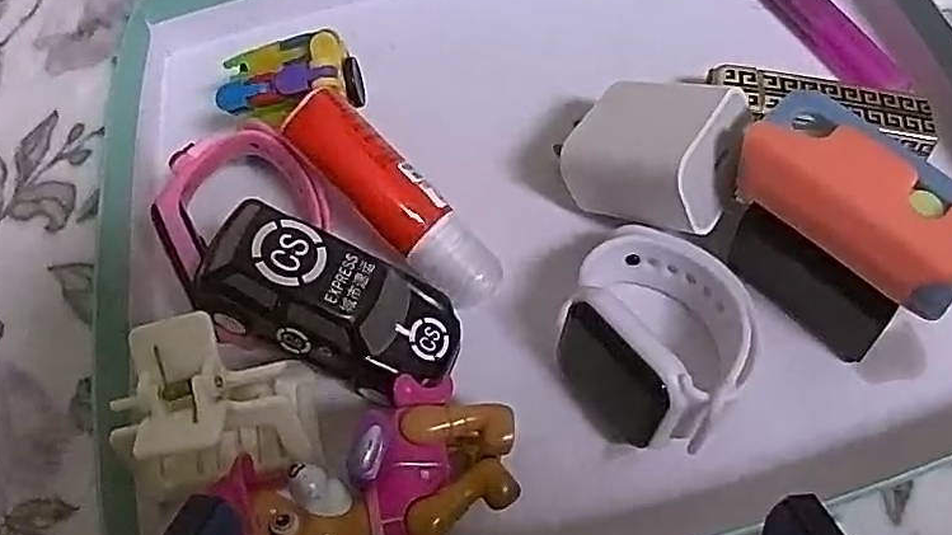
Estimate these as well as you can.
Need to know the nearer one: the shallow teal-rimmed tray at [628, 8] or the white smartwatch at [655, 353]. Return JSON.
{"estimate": "white smartwatch"}
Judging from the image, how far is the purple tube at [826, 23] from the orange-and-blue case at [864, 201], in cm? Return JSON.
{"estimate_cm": 12.0}
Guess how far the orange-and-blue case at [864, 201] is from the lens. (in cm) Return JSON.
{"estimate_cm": 17.8}
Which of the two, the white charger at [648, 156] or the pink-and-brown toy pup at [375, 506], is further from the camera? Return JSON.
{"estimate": "white charger"}
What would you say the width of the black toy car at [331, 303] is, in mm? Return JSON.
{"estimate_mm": 32}
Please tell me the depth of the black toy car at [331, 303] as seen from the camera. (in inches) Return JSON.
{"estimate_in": 7.4}
